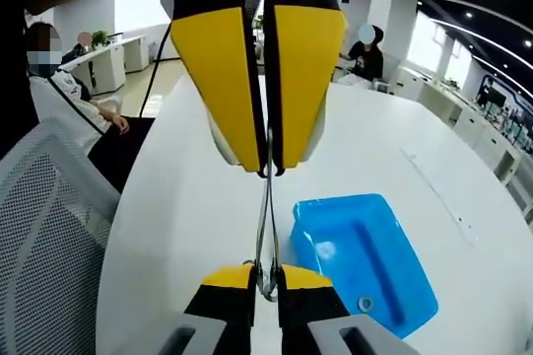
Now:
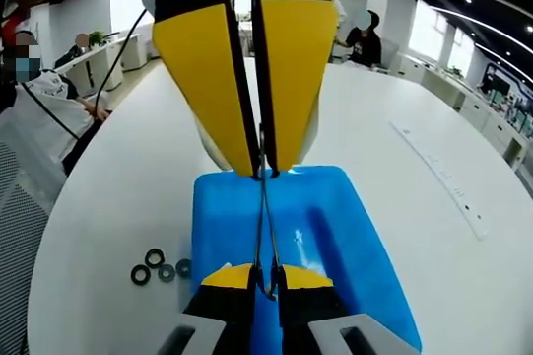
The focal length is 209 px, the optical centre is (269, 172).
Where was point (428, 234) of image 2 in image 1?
[430, 238]
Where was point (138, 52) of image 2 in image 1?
[140, 54]
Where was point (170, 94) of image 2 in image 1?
hidden
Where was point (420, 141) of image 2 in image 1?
[423, 164]
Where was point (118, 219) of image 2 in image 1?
[201, 235]
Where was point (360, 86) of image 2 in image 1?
[371, 110]
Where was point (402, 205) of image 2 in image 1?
[412, 218]
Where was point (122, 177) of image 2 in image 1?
[192, 196]
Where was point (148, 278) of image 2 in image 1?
hidden
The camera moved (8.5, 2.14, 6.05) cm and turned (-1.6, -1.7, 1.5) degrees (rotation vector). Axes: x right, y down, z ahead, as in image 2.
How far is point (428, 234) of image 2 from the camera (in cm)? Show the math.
In image 1: (430, 238)
Lens distortion: too large to triangulate
Depth by eye ≈ 18.3 cm
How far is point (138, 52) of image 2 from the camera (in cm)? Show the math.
In image 1: (140, 54)
Lens distortion: too large to triangulate
Depth by eye ≈ 291.3 cm
